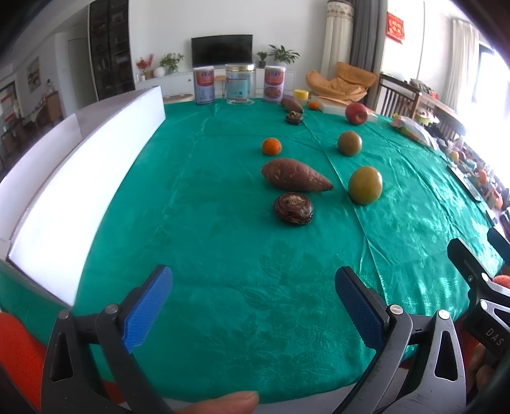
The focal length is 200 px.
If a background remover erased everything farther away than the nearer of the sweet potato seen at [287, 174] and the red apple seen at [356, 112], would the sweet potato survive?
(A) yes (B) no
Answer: (A)
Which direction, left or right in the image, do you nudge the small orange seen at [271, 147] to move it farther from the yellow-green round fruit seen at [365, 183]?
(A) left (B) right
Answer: (A)
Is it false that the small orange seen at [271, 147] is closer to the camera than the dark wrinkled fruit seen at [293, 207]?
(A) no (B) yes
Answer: (B)
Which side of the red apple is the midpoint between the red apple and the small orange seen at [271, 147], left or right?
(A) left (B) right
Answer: (A)
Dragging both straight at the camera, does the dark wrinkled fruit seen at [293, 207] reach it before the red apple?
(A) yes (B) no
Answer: (A)
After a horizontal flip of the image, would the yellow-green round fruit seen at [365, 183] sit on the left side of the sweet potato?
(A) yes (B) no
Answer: (A)
